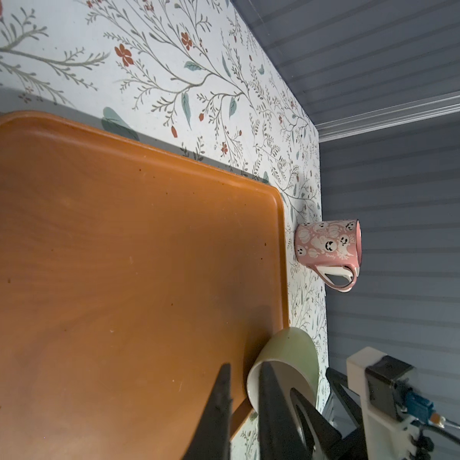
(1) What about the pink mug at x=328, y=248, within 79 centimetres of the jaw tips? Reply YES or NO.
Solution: YES.
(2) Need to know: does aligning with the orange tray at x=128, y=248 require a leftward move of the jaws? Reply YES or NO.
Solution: YES.
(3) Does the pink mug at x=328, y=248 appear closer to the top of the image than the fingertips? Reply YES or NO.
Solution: YES.
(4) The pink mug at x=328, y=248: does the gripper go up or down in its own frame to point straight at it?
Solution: down
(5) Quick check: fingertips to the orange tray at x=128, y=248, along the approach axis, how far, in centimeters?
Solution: 9.9
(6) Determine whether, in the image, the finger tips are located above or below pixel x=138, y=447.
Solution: Above.
